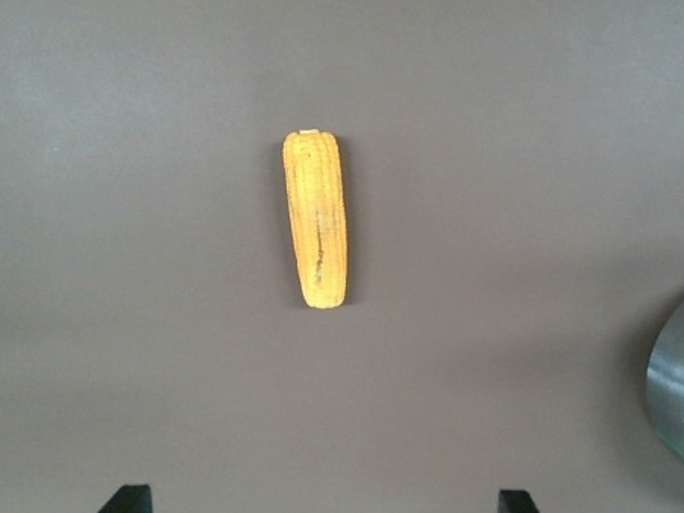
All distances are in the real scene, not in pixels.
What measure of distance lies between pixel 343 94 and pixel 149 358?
0.311m

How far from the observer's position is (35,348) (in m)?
0.577

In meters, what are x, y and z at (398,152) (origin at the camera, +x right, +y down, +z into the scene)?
(0.051, -0.093, 0.535)

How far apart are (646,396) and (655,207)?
18.7 cm

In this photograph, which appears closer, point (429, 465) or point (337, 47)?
point (337, 47)

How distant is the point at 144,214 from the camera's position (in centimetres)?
55.2

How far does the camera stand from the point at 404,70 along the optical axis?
52.4cm

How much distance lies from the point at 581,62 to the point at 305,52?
0.243m

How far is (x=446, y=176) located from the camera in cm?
53.7

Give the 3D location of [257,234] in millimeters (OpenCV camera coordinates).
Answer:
(-78, -20, 552)

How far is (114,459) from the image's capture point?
59.4cm

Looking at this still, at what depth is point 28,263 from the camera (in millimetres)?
564

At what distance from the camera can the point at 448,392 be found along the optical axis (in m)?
0.571

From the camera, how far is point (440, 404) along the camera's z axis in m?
0.574

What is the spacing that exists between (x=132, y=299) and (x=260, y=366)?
136mm

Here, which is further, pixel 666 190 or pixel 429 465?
pixel 429 465

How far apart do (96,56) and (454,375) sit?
0.438m

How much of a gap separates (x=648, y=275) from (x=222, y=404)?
433 mm

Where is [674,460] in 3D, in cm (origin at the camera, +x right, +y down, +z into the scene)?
(34.3, 21.1, 57.6)

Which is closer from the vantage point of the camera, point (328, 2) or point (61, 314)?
point (328, 2)

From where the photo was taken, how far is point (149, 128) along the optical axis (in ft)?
1.770
